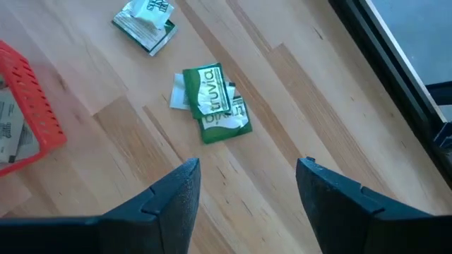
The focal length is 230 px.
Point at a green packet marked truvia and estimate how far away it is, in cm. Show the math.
Pixel: (223, 126)
Endpoints: (200, 126), (247, 113)
Span in pixels = sqrt((247 - 200)^2 + (126 - 113)^2) = 49 px
True span ≈ 5.1 cm
Distance from the camera = focal length * true span / span in pixels = 230 * 5.1 / 49 = 23.9 cm
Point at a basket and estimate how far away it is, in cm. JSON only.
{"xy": [19, 77], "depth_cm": 18.2}
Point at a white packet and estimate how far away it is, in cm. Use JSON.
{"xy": [152, 10], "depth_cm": 22.5}
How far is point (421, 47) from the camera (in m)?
1.110
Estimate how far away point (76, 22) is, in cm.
22.2
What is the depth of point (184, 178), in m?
0.082
